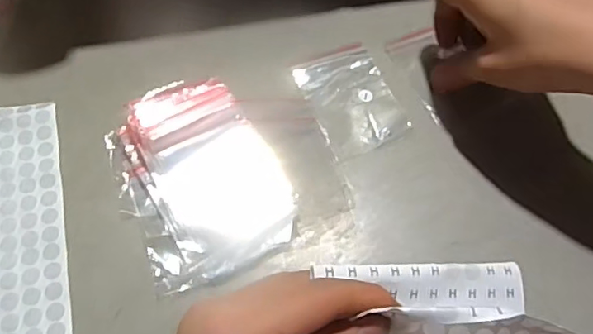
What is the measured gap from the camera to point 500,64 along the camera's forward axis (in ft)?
1.04

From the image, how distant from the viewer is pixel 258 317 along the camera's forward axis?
9.11 inches

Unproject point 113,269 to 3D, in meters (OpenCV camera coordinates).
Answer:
(-0.105, 0.059, 0.318)

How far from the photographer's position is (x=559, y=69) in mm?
295

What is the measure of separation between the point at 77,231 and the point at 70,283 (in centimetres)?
3.1

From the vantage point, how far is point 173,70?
0.40 metres

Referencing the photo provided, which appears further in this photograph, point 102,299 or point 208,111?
point 208,111

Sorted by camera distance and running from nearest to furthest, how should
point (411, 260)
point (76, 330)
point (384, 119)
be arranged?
point (76, 330), point (411, 260), point (384, 119)

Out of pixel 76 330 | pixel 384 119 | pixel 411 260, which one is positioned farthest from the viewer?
pixel 384 119

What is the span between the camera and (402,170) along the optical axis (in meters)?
0.36

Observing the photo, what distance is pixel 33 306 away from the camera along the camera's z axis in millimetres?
308

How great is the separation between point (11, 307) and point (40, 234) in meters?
0.04

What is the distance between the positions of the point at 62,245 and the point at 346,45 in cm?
23.5

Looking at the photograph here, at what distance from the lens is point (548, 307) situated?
31.7 centimetres

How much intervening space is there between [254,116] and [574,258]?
0.22 m

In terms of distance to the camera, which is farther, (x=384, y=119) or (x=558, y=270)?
(x=384, y=119)

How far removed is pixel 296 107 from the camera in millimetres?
375

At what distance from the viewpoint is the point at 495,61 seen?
31.8cm

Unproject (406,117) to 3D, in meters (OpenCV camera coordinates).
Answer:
(0.075, -0.033, 0.377)

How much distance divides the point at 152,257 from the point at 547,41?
249mm

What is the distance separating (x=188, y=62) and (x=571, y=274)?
289 mm

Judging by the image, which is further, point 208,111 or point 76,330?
point 208,111

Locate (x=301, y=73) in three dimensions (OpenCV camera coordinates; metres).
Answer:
(0.003, -0.066, 0.393)
